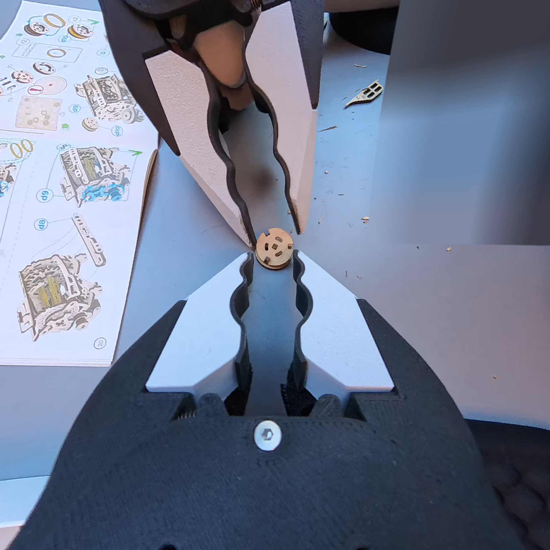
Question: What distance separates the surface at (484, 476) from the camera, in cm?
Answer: 4.7

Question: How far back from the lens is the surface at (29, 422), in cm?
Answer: 11.9

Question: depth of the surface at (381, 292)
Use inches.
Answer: 6.3

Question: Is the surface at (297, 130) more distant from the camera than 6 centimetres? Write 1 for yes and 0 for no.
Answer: 1

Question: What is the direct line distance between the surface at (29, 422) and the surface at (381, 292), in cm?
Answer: 21.4

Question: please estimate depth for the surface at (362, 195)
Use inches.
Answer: 7.2

